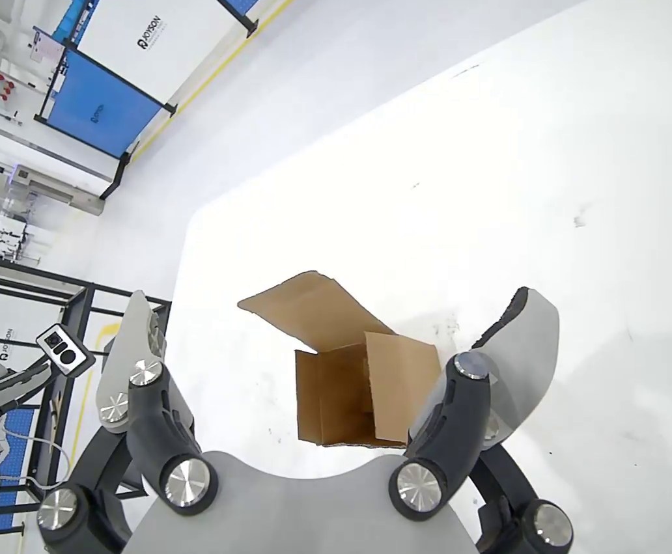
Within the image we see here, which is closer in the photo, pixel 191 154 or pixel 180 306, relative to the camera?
pixel 180 306

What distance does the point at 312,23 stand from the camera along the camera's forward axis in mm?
2030

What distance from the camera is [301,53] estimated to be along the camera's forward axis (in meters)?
1.995

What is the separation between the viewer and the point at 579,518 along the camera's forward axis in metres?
0.206

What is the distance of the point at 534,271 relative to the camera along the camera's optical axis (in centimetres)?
26.8

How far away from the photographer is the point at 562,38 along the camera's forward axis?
0.300 m

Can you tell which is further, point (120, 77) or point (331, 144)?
point (120, 77)

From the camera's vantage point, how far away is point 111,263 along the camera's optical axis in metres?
3.007

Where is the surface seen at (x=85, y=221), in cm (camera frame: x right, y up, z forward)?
(-321.1, 70.7, 377.2)

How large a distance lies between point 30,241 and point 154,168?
6.702 ft

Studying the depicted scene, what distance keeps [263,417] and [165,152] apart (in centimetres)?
344.5

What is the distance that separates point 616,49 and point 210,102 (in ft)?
10.269

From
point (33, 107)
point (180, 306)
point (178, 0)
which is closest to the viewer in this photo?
point (180, 306)

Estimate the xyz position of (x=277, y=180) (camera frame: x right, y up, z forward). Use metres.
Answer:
(-0.107, 0.170, 0.549)

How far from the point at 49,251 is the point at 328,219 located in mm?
4853

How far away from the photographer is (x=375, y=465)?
6.2cm

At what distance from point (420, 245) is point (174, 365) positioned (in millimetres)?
508

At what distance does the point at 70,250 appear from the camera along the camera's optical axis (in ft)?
12.143

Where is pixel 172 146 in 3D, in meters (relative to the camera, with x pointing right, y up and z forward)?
(-1.621, 1.277, 2.963)

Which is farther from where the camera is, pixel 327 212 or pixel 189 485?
pixel 327 212

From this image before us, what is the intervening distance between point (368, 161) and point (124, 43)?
343.4 centimetres

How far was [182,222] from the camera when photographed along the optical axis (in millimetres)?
2283

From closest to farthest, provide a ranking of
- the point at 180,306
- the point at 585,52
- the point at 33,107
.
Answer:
the point at 585,52
the point at 180,306
the point at 33,107
